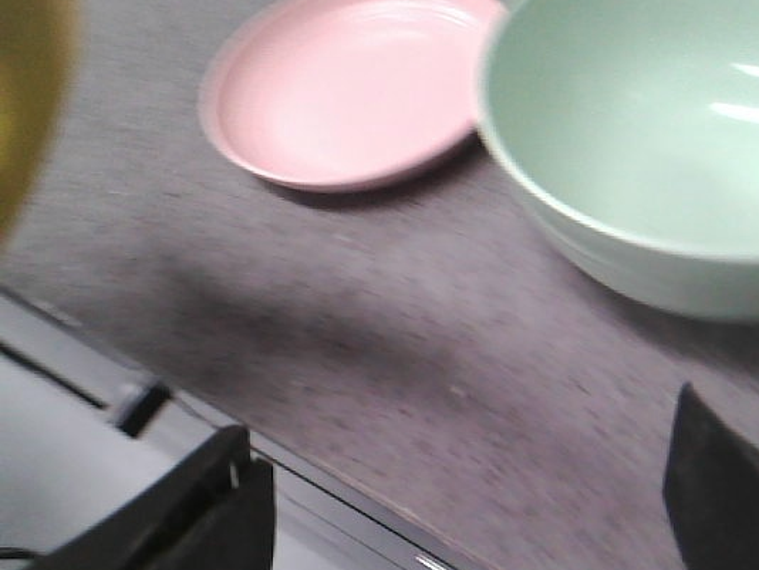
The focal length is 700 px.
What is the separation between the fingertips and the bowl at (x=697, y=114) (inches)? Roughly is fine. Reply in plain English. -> From the fingertips, the distance to the bowl at (x=697, y=114) comes to 12 in.
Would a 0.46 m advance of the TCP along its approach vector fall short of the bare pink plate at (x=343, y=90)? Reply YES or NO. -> NO
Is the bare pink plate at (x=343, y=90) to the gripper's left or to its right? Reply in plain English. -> To reach the bare pink plate at (x=343, y=90), the hand has to go left.
